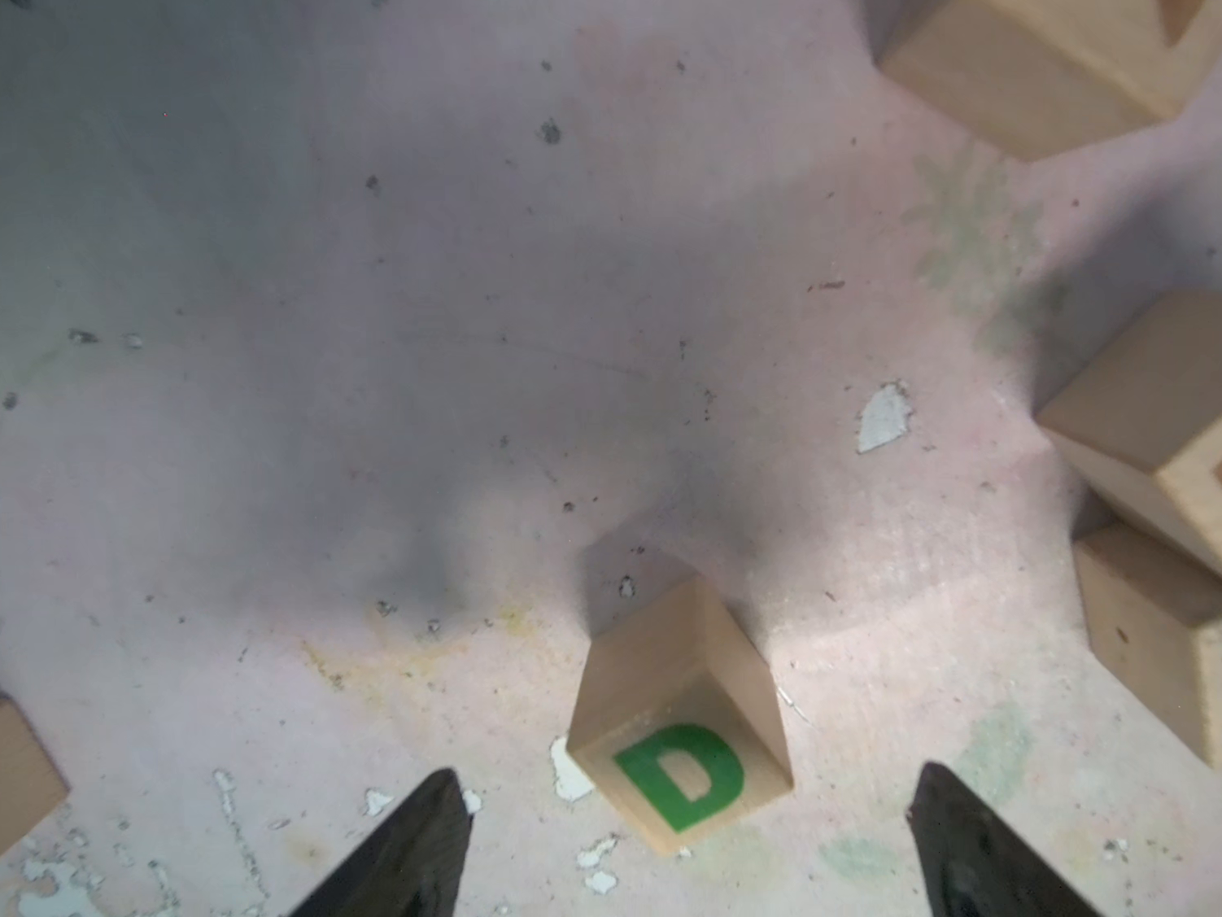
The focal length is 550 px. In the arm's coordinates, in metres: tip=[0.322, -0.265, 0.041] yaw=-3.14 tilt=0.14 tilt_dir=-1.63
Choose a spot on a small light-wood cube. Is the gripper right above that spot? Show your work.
Small light-wood cube: pixel (674, 731)
Spot straight below the gripper: (687, 773)
Gap right in the picture ≈ -0.003 m
Gap up in the picture ≈ 0.010 m
Picture right, in the arm's axes = (cos(yaw), sin(yaw)) = (cos(-3.14), sin(-3.14)) = (-1.000, -0.002)
Picture up, in the arm's axes = (-sin(yaw), cos(yaw)) = (0.002, -1.000)
Move = gap right × picture right + gap up × picture up = -0.003 × (-1.000, -0.002) + 0.010 × (0.002, -1.000) = (0.003, -0.010) m
Target = tip + move = (0.322, -0.265) + (0.003, -0.010) = (0.325, -0.275) m
Length of the move = √(0.003² + (-0.010)²) = 0.010 m
Lined up (within 0.02 m)? 0.010 < 0.02, so yes
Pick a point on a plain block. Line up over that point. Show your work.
Plain block: pixel (1059, 44)
Spot straight below the gripper: (687, 773)
Gap right in the picture ≈ 0.039 m
Gap up in the picture ≈ 0.099 m
Picture right, in the arm's axes = (cos(yaw), sin(yaw)) = (cos(-3.14), sin(-3.14)) = (-1.000, -0.002)
Picture up, in the arm's axes = (-sin(yaw), cos(yaw)) = (0.002, -1.000)
Move = gap right × picture right + gap up × picture up = 0.039 × (-1.000, -0.002) + 0.099 × (0.002, -1.000) = (-0.039, -0.099) m
Target = tip + move = (0.322, -0.265) + (-0.039, -0.099) = (0.283, -0.364) m
Length of the move = √((-0.039)² + (-0.099)²) = 0.106 m
Lined up before the move (within 0.02 m)? 0.106 ≥ 0.02, so no
